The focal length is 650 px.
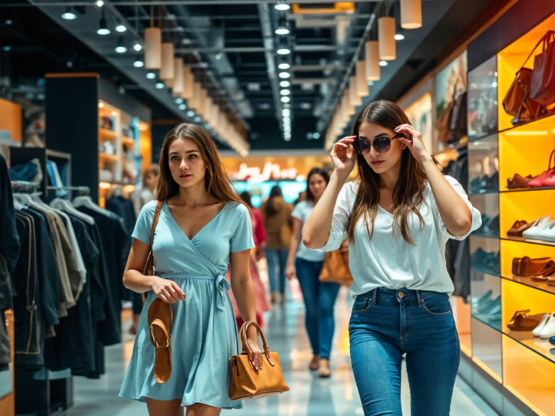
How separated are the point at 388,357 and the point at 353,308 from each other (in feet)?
0.68

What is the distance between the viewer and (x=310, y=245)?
2.14 metres

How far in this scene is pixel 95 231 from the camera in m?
4.38

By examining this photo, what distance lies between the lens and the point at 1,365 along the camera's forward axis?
11.4ft

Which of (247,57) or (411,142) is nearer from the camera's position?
(411,142)

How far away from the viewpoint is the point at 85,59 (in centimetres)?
891

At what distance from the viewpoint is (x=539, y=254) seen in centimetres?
403

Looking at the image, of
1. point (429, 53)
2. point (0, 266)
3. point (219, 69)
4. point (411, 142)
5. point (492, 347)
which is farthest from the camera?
point (219, 69)

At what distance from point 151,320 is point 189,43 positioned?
24.3ft

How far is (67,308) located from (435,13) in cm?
358

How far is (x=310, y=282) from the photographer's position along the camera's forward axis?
5248 mm

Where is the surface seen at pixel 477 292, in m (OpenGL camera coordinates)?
(1.50, -0.64, -4.87)

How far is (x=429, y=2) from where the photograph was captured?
4992 millimetres

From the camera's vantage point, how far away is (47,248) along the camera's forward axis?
3722 millimetres

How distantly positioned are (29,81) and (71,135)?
136 inches

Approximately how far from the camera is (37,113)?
30.9 feet

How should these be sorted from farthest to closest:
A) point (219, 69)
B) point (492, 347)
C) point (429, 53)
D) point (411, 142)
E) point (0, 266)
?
point (219, 69) → point (429, 53) → point (492, 347) → point (0, 266) → point (411, 142)

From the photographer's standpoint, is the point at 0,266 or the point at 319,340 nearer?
the point at 0,266

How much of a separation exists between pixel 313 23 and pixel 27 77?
184 inches

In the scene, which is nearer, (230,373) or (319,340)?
(230,373)

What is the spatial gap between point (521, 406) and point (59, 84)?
21.7ft

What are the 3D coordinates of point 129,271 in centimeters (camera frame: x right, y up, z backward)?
(-52, -22, -227)

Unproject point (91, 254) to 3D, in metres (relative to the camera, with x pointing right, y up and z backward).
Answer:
(-1.20, -0.30, -4.18)
